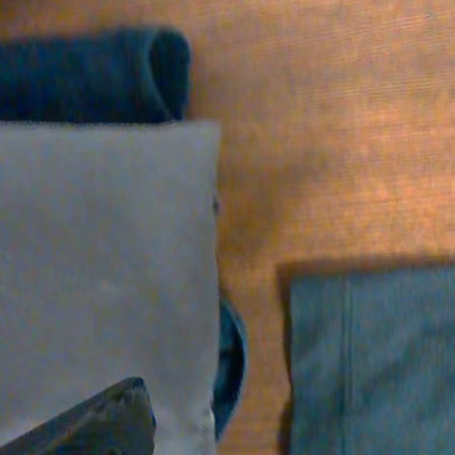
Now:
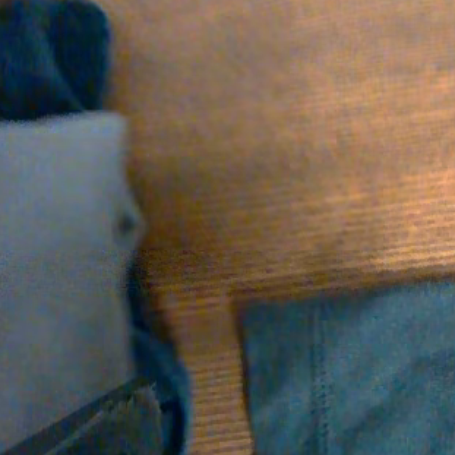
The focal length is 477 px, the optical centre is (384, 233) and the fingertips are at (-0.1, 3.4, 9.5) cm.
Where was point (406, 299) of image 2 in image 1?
[419, 278]
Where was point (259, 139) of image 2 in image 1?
[305, 146]
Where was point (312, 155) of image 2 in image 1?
[348, 160]
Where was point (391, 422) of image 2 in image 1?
[403, 375]
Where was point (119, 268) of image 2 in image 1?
[212, 247]
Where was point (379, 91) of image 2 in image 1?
[404, 111]
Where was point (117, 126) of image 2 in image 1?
[216, 132]
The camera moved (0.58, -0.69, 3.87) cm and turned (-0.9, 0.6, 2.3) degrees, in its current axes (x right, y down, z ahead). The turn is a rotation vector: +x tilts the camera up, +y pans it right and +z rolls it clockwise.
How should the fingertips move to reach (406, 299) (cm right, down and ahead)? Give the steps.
Same point in image 1: (419, 278)
Lens distortion: small
With the camera's turn undone = (419, 278) rotated by (0.9, -0.6, -2.3) degrees = (416, 269)
Parallax in y = 269 − 299 = -30 px
Pixels from centre = 269 − 233 = 36 px
Depth = (focal length × move down − pixels from centre × move ahead) ÷ parallax = (477 × (-0.69) − 36 × 3.87) ÷ (-30) = (-329.13 − 139.32) ÷ (-30) = -468.45 ÷ (-30) = 15.6 cm
Right of the camera = (x − centre x) × depth ÷ focal length = (406 − 384) × 15.6 ÷ 477 = 0.7 cm
Down from the camera = (y − centre y) × depth ÷ focal length = (299 − 233) × 15.6 ÷ 477 = 2.2 cm
Offset = (right, down, depth) − fingertips = (0.7, 2.2, 15.6) − (-0.1, 3.4, 9.5) = (0.8, -1.2, 6.1) cm
Would closing now pinch that exact spot? no
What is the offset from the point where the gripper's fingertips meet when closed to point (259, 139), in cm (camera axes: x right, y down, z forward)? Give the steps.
Same point in image 1: (305, 146)
Lens distortion: small
With the camera's turn undone = (305, 146) rotated by (0.9, -0.6, -2.3) degrees = (296, 141)
Parallax in x = 296 − 259 = 37 px
Pixels from centre = 296 − 384 = -88 px
Depth = (focal length × move right − pixels from centre × move ahead) ÷ parallax = (477 × 0.58 − (-88) × 3.87) ÷ 37 = (276.66 − (-340.56)) ÷ 37 = 617.22 ÷ 37 = 16.7 cm
Right of the camera = (x − centre x) × depth ÷ focal length = (259 − 384) × 16.7 ÷ 477 = -4.4 cm
Down from the camera = (y − centre y) × depth ÷ focal length = (139 − 233) × 16.7 ÷ 477 = -3.3 cm
Offset = (right, down, depth) − fingertips = (-4.4, -3.3, 16.7) − (-0.1, 3.4, 9.5) = (-4.3, -6.7, 7.2) cm
Would closing now pinch that exact spot? no
